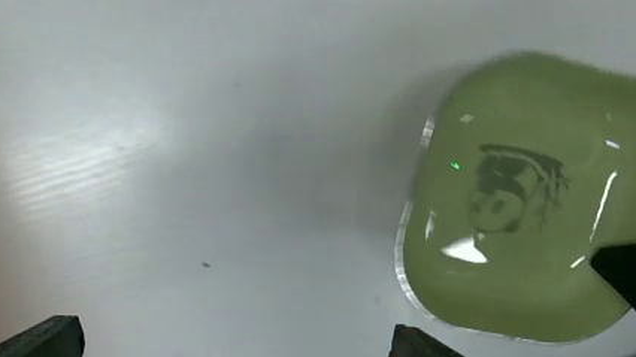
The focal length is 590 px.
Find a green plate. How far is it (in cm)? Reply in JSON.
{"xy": [556, 160], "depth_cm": 32.0}
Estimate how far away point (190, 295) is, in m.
0.411
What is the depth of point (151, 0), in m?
0.366
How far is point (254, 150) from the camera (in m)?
0.394
